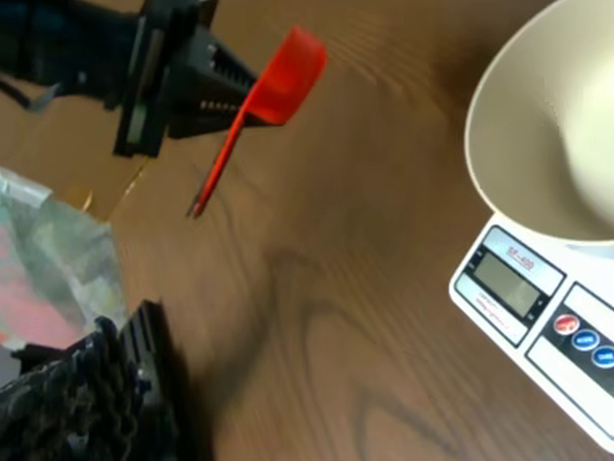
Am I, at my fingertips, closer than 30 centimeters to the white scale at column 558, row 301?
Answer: yes
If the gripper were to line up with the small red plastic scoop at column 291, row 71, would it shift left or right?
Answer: Left, that's it.
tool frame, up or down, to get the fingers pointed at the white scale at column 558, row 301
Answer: It's down in the gripper's frame.
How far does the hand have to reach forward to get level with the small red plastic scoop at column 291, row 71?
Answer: That'd be 23.4 centimeters.
